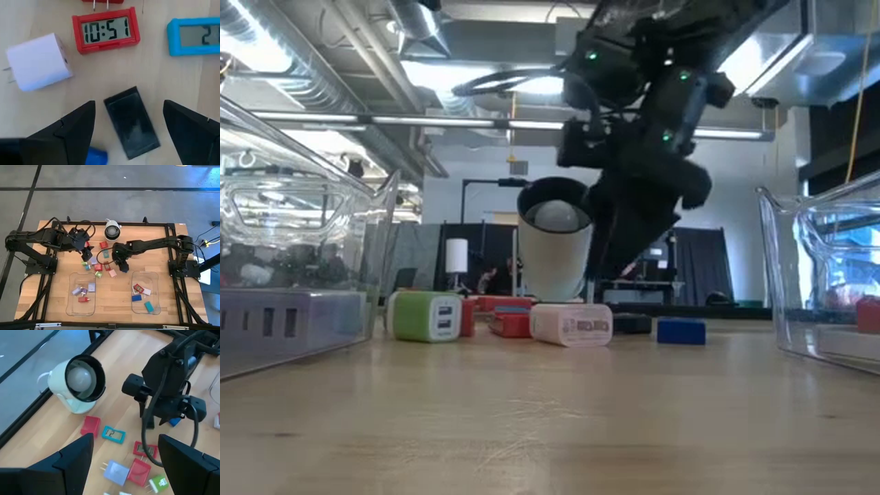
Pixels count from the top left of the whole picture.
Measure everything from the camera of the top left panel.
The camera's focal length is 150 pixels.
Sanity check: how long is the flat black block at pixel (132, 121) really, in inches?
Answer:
2.4
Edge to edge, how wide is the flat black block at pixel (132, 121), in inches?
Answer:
1.3
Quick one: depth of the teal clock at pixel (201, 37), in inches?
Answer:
6.0
